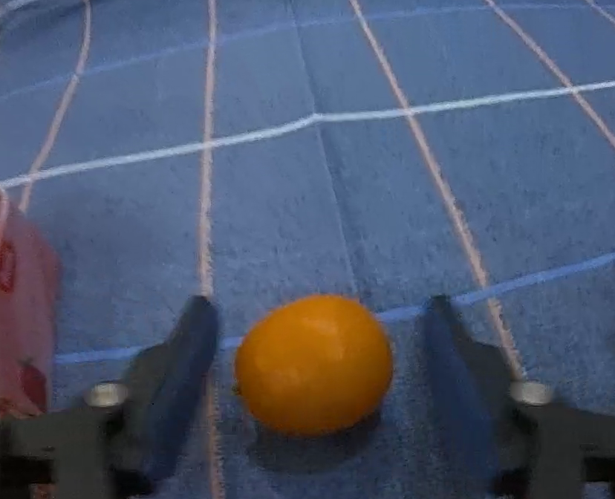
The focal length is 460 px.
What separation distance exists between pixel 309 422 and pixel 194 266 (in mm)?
73

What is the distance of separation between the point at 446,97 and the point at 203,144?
0.111 meters

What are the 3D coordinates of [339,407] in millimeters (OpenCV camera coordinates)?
(7, 36, 100)

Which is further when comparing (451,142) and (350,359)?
(451,142)

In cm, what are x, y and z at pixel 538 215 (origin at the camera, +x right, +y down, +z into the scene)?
(8.4, -1.0, 15.0)

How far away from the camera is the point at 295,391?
0.328 feet

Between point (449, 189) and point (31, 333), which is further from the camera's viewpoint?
point (449, 189)

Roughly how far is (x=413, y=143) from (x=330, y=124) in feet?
0.119

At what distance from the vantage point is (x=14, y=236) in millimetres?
129

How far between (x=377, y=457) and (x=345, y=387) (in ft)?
0.095

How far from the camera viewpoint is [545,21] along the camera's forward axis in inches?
8.91

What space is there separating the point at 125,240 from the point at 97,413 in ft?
0.330

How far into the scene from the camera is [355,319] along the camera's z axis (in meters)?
0.109

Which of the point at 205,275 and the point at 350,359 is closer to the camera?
the point at 350,359

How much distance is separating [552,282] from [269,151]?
119mm

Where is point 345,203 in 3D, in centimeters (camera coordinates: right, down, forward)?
(1.4, -1.7, 16.2)

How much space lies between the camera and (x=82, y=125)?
0.682 ft

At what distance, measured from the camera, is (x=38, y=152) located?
20.0 centimetres

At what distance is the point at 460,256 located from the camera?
0.144 m

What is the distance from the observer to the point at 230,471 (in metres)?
0.113

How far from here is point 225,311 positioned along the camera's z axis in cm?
14.2

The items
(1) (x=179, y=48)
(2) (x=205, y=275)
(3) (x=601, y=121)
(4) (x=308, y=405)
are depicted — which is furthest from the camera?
(1) (x=179, y=48)

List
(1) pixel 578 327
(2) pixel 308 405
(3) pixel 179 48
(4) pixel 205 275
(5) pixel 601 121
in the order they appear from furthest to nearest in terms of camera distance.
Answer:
1. (3) pixel 179 48
2. (5) pixel 601 121
3. (4) pixel 205 275
4. (1) pixel 578 327
5. (2) pixel 308 405
